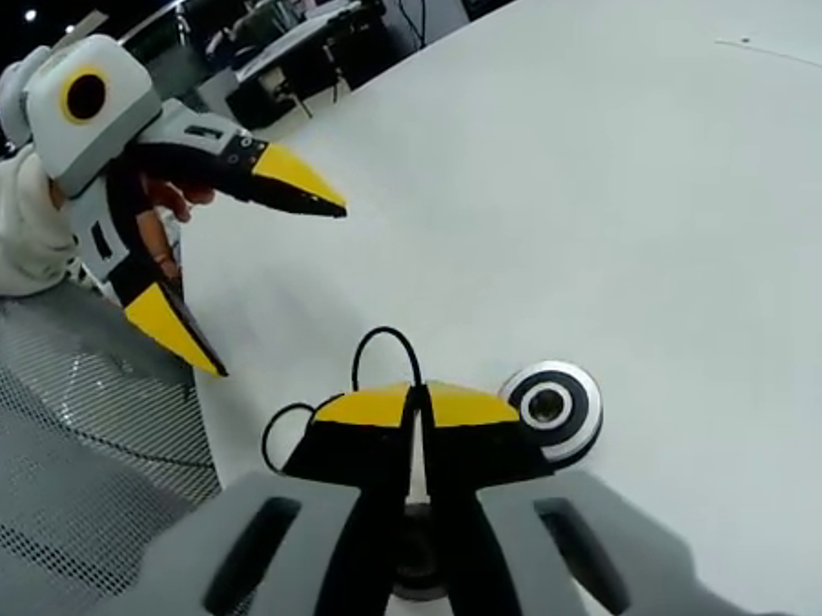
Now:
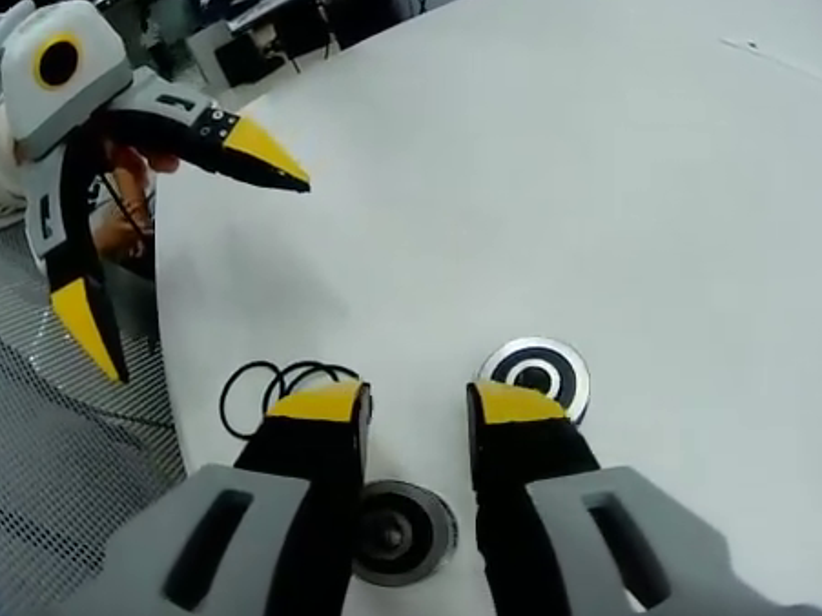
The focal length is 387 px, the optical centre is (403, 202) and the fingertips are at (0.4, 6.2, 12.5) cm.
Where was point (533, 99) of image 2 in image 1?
[536, 124]
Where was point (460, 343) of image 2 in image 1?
[481, 370]
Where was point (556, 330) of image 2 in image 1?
[569, 352]
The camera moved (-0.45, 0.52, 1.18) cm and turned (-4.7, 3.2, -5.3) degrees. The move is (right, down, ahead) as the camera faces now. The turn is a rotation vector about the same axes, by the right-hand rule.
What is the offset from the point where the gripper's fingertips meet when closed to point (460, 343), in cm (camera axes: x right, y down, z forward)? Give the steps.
Match in image 1: (481, 370)
Lens distortion: too large to triangulate
Depth by eye ≈ 16.2 cm
Right of the camera ≈ 2.5 cm
Down from the camera ≈ 6.2 cm
From the fingertips = (right, down, depth) − fingertips = (2.5, 6.2, 16.2) − (0.4, 6.2, 12.5) = (2.1, 0.0, 3.7) cm
Between the fingers? no
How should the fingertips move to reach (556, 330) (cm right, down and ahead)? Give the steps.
Match in image 1: (569, 352)
Lens distortion: too large to triangulate
Depth by eye ≈ 15.1 cm
Right of the camera ≈ 6.6 cm
Down from the camera ≈ 5.5 cm
From the fingertips = (right, down, depth) − fingertips = (6.6, 5.5, 15.1) − (0.4, 6.2, 12.5) = (6.2, -0.7, 2.6) cm
Between the fingers? no
